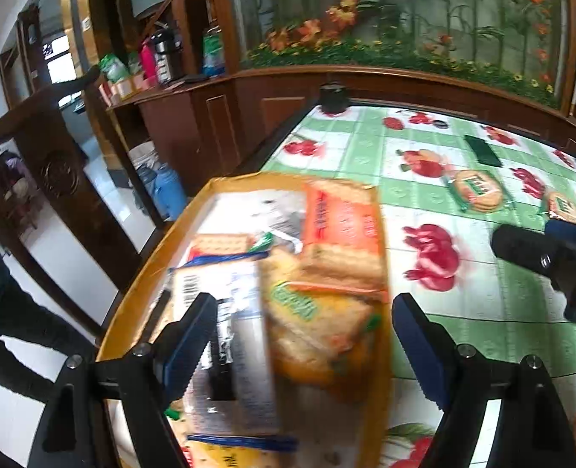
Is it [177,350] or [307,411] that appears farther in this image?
[307,411]

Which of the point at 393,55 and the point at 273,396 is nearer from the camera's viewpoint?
the point at 273,396

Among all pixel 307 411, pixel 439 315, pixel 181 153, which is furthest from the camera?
pixel 181 153

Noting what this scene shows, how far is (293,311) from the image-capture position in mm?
154

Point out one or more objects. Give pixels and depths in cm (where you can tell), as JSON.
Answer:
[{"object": "orange pack", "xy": [341, 224], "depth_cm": 18.5}, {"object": "carved wooden chair", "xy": [50, 172]}, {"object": "green-labelled pack", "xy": [306, 318], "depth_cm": 15.1}, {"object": "yellow tray", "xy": [140, 275], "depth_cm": 18.7}]

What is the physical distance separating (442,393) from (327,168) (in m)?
0.326

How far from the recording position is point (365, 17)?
821 mm

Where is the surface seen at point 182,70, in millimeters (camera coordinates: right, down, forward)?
(-666, -993, 1291)

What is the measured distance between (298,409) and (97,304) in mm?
1439

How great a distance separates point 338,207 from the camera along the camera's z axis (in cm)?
19.9

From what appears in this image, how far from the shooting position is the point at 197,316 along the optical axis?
0.096 metres

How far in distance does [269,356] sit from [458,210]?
10.55 inches

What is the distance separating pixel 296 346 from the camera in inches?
5.84

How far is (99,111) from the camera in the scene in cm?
44.7

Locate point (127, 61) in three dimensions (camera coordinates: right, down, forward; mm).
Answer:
(-1141, -1179, 1276)

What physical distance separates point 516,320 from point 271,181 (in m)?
0.279

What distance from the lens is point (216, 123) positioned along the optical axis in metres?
1.264

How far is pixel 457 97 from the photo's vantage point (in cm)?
88.1
